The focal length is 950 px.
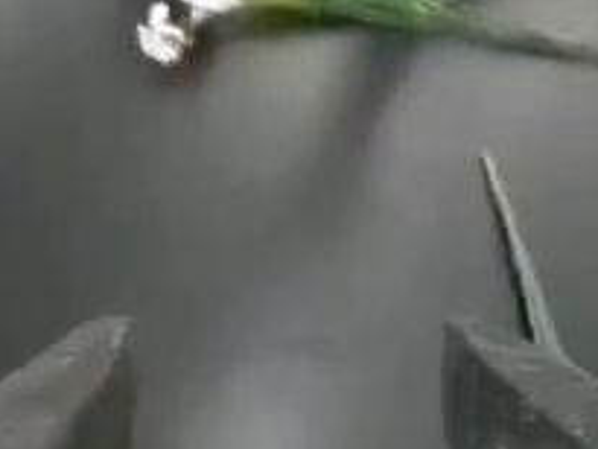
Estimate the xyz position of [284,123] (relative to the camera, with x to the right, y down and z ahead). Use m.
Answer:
(-0.009, -0.052, 0.492)

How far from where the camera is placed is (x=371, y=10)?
0.555 metres

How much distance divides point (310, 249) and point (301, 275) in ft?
0.052

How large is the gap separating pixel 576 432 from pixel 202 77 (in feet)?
1.431

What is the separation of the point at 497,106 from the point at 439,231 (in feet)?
0.349

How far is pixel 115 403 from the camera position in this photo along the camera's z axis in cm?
8.9

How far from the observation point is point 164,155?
0.460 meters

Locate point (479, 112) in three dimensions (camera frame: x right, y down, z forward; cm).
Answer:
(9.9, -6.3, 53.8)

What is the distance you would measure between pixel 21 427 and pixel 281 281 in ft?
1.179

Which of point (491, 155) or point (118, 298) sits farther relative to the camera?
point (491, 155)

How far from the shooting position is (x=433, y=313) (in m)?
0.446

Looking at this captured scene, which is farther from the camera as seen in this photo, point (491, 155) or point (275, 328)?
point (491, 155)

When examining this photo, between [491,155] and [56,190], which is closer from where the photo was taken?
[56,190]

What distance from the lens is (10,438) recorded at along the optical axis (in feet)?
0.236

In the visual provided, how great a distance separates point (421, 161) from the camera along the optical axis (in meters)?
0.502

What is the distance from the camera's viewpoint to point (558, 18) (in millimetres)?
610

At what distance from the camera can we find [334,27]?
548 mm

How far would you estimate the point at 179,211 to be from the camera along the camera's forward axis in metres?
0.441

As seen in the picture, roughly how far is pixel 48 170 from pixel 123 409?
358 millimetres

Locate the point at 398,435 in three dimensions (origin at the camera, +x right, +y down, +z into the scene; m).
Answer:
(0.040, 0.088, 0.403)

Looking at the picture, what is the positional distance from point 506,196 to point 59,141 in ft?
0.758
